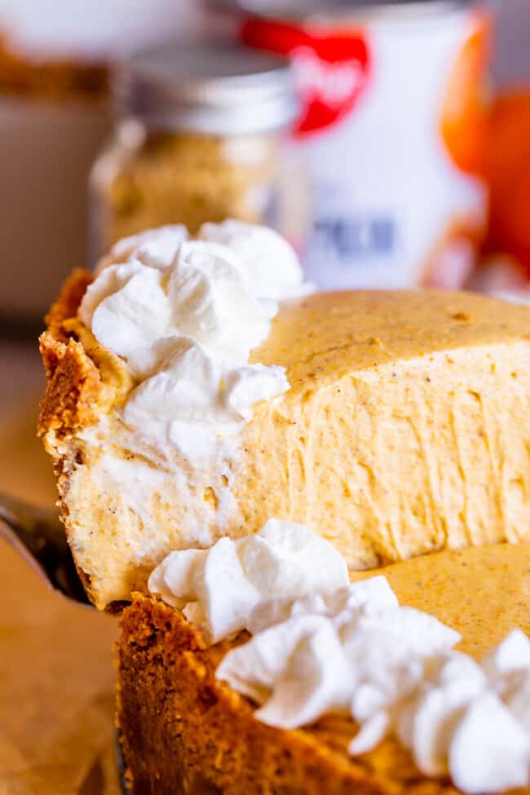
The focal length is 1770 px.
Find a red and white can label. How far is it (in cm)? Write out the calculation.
Pixel: (386, 145)
Opposite edges: (378, 15), (395, 287)
Size in pixels = sqrt((395 - 378)^2 + (287 - 15)^2) = 273 px
Real size: about 8.4 cm
Depth = focal length * real size / size in pixels = 1770 * 8.4 / 273 = 54.5 cm
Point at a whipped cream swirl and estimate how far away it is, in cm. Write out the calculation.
Pixel: (193, 326)
Opposite edges: (174, 447), (209, 223)
Size in pixels = sqrt((209 - 174)^2 + (447 - 223)^2) = 227 px
Real size: about 4.6 cm
Depth = focal length * real size / size in pixels = 1770 * 4.6 / 227 = 35.9 cm
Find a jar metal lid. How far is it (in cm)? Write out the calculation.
Pixel: (207, 89)
Opposite edges: (114, 82), (295, 95)
Size in pixels = sqrt((295 - 114)^2 + (95 - 82)^2) = 181 px
Real size: about 5.0 cm
Depth = focal length * real size / size in pixels = 1770 * 5.0 / 181 = 48.9 cm
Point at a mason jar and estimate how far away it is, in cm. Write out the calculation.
Pixel: (193, 141)
Opposite edges: (92, 236), (281, 58)
Size in pixels = sqrt((281 - 92)^2 + (236 - 58)^2) = 260 px
Real size: about 7.2 cm
Depth = focal length * real size / size in pixels = 1770 * 7.2 / 260 = 49.0 cm
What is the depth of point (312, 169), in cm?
54.0
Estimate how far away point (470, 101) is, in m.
0.56
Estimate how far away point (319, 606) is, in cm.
33.7
